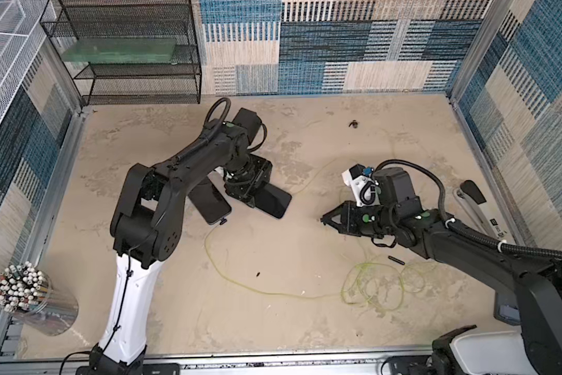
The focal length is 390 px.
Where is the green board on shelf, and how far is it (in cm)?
(75, 50), 104.8 cm
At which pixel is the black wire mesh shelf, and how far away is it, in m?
(127, 45), 1.078 m
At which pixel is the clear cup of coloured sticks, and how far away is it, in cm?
(24, 290), 68.4 cm
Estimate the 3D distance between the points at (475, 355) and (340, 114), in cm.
71.9
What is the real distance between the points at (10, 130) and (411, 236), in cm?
89.9
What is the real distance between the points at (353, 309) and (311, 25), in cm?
72.1
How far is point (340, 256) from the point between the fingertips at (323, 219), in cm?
10.9
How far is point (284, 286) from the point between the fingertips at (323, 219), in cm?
17.1
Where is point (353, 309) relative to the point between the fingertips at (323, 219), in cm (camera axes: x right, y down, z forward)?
5.7, 18.4, -4.3
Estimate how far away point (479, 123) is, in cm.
116.3
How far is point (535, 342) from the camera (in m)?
0.457
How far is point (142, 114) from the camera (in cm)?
120.4
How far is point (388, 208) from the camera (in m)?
0.703
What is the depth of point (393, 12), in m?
1.059
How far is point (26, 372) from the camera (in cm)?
78.6
